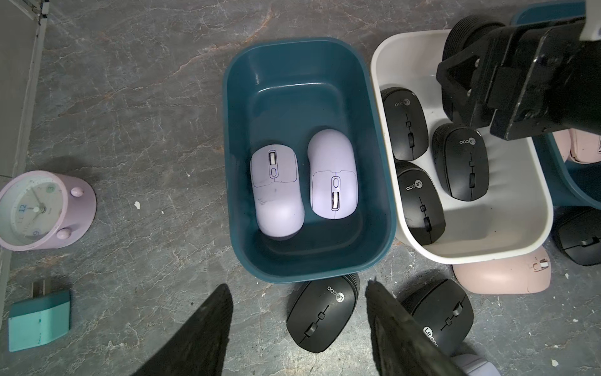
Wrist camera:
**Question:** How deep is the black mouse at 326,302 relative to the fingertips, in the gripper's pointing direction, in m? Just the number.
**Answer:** 0.084

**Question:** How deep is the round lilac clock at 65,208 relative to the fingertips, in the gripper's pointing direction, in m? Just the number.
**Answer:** 0.133

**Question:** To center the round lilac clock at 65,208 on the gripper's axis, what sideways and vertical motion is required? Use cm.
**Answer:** left 26.1 / down 4.4

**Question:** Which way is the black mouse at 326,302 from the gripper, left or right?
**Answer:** right

